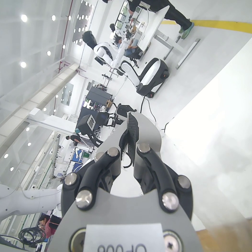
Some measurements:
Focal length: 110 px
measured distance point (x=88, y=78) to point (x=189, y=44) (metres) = 5.6
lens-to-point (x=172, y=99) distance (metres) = 1.6
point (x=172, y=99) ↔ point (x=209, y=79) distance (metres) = 0.5
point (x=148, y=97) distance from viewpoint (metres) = 2.1
